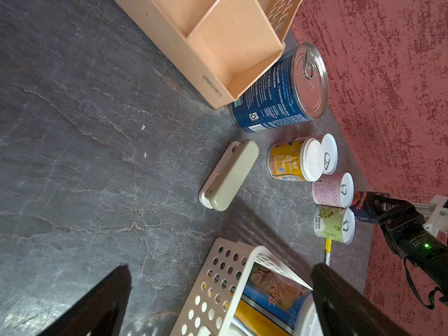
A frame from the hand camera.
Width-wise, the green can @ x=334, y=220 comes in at 9.2 cm.
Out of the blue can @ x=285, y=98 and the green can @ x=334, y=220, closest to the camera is the blue can.
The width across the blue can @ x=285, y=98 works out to 7.4 cm.
